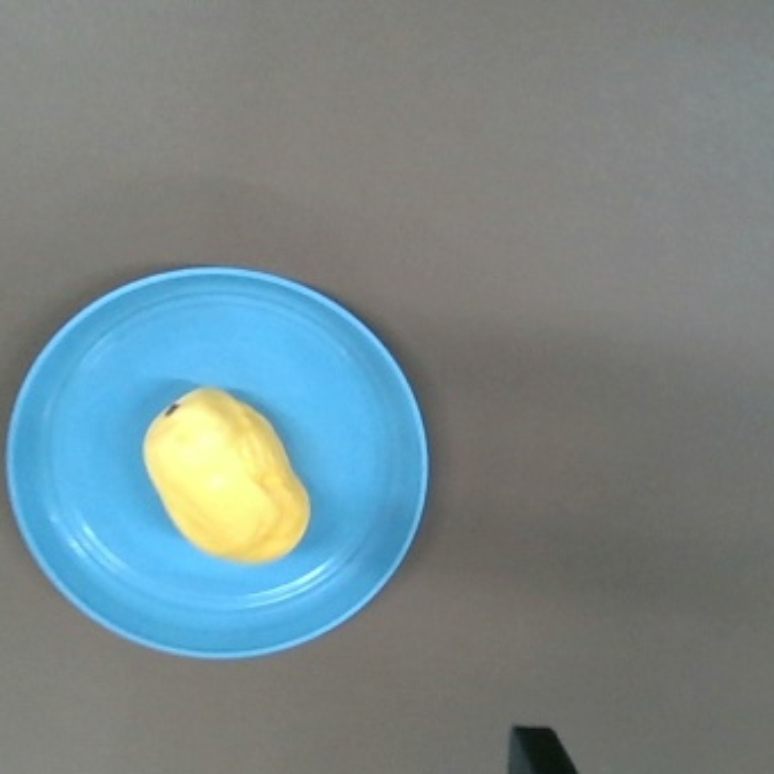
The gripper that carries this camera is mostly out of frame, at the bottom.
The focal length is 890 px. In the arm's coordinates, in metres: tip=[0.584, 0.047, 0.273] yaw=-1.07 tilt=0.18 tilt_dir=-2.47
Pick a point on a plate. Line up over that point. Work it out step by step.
Plate: at (252, 334)
Where the gripper would land: (269, 385)
Offset right in the image ≈ -0.008 m
Offset up in the image ≈ 0.025 m
Image right, in the arm's axes = (cos(yaw), sin(yaw)) = (cos(-1.07), sin(-1.07)) = (0.480, -0.877)
Image up, in the arm's axes = (-sin(yaw), cos(yaw)) = (0.877, 0.480)
Move = offset right · image right + offset up · image up = -0.008 · (0.480, -0.877) + 0.025 · (0.877, 0.480) = (0.018, 0.019) m
Target = tip + move = (0.584, 0.047) + (0.018, 0.019) = (0.602, 0.066) m
Distance to move = √(0.018² + 0.019²) = 0.026 m
Lined up before moving (within 0.02 m)? 0.026 ≥ 0.02, so no
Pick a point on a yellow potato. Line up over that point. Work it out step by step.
Yellow potato: at (215, 460)
Where the gripper would land: (269, 385)
Offset right in the image ≈ -0.023 m
Offset up in the image ≈ -0.022 m
Image right, in the arm's axes = (cos(yaw), sin(yaw)) = (cos(-1.07), sin(-1.07)) = (0.480, -0.877)
Image up, in the arm's axes = (-sin(yaw), cos(yaw)) = (0.877, 0.480)
Move = offset right · image right + offset up · image up = -0.023 · (0.480, -0.877) + (-0.022) · (0.877, 0.480) = (-0.030, 0.010) m
Target = tip + move = (0.584, 0.047) + (-0.030, 0.010) = (0.554, 0.057) m
Distance to move = √((-0.030)² + 0.010²) = 0.032 m
Lined up before moving (within 0.02 m)? 0.032 ≥ 0.02, so no
